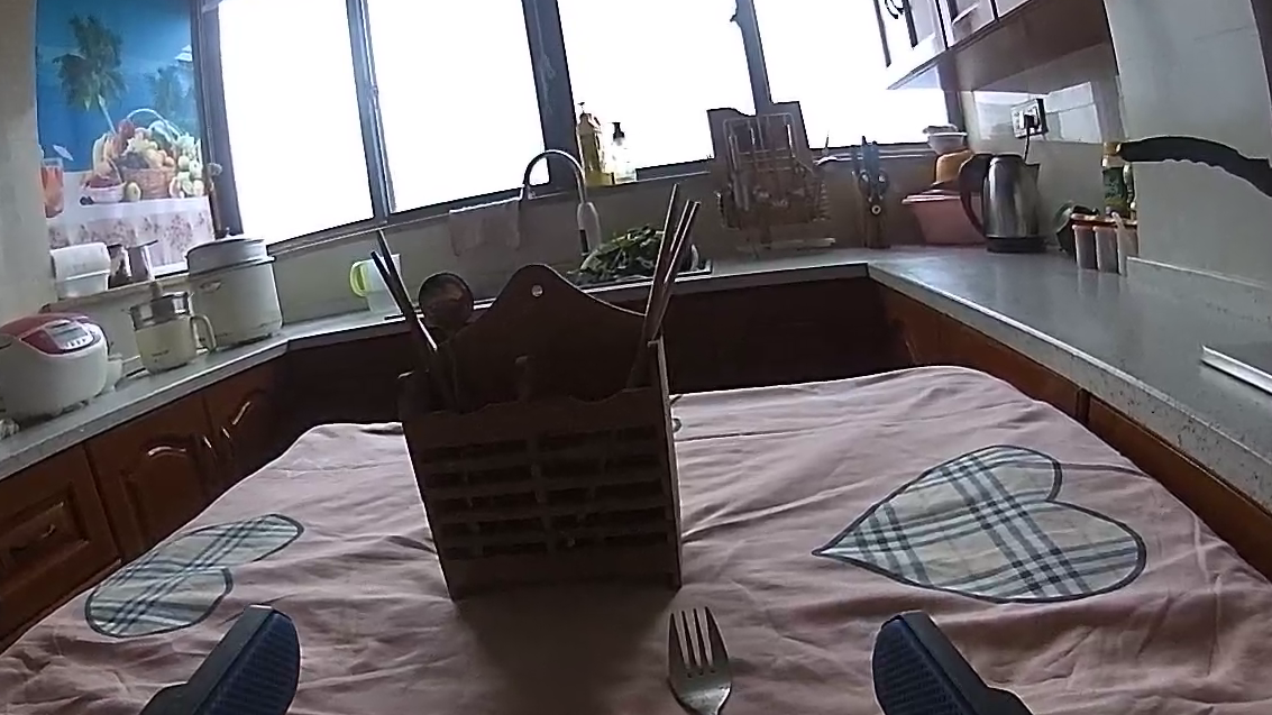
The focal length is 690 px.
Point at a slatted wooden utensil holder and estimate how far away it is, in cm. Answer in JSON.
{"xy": [551, 480], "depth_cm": 37.8}
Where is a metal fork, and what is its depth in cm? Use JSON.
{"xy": [694, 642], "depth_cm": 31.4}
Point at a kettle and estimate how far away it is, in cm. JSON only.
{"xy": [1006, 186], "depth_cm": 127.2}
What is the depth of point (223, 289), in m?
1.708
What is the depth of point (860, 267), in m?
1.373
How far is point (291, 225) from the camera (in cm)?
240.9
